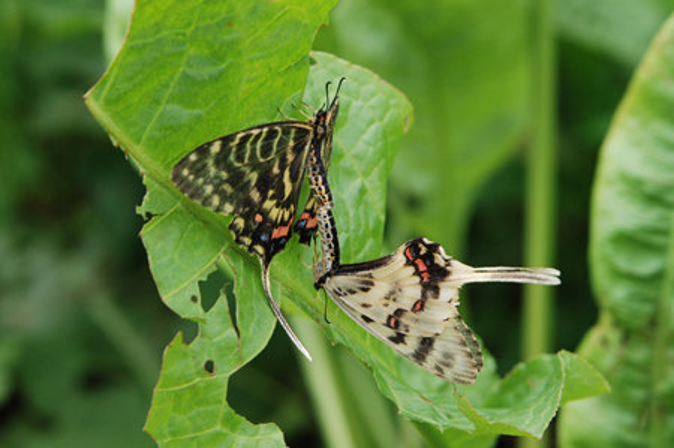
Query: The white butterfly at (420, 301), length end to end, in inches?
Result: Around 1.6 inches long.
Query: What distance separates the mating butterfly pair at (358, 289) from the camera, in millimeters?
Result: 207 millimeters from the camera.
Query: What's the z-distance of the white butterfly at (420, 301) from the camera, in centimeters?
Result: The white butterfly at (420, 301) sits about 20.2 centimeters away.
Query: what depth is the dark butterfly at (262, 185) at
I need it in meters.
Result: It's about 0.201 meters away.
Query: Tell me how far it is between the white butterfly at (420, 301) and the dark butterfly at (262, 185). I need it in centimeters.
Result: Estimated: 3.2 centimeters.
